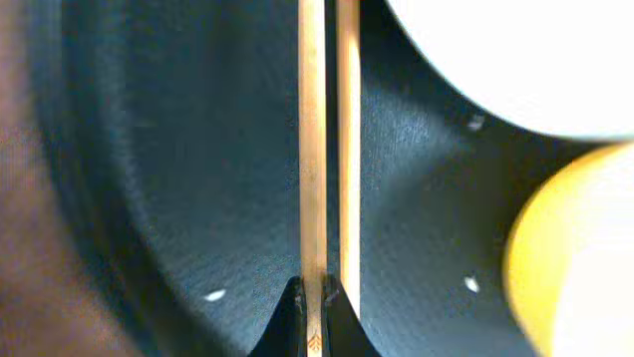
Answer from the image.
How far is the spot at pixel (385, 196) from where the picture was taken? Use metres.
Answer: 0.121 metres
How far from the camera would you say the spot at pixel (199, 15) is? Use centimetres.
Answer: 10.8 centimetres
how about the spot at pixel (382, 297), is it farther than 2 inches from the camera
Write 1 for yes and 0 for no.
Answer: 1
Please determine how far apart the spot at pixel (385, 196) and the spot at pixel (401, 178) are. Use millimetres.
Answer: 9 millimetres
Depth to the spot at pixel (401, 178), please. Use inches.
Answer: 4.7 inches
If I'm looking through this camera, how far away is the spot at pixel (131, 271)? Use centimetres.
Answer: 12.4 centimetres
